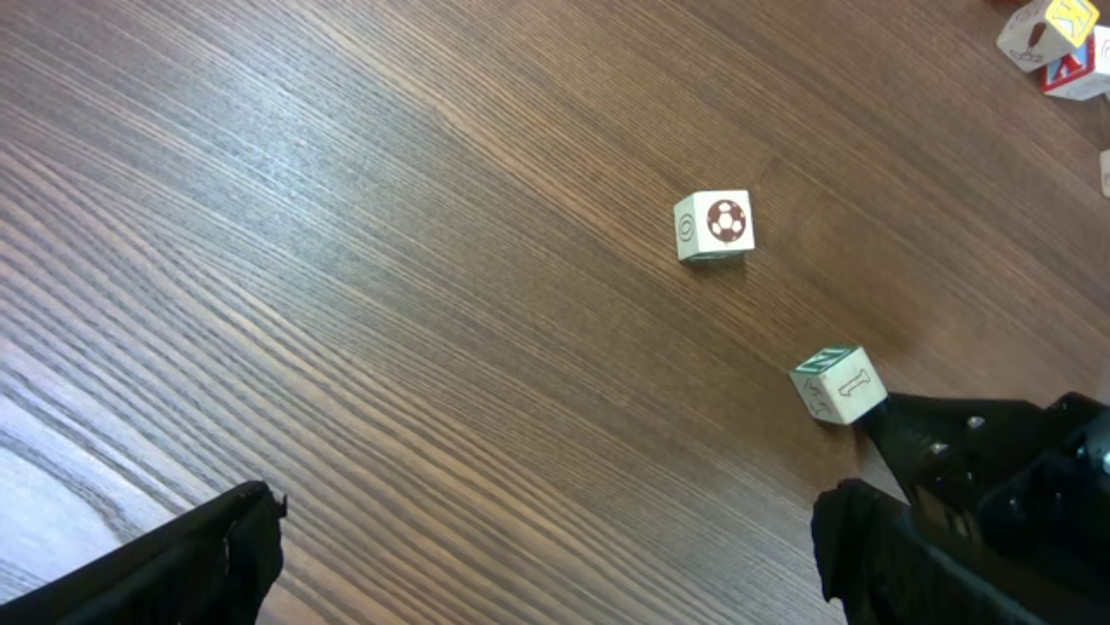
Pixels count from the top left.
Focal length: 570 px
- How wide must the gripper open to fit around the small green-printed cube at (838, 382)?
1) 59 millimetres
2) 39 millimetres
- 2
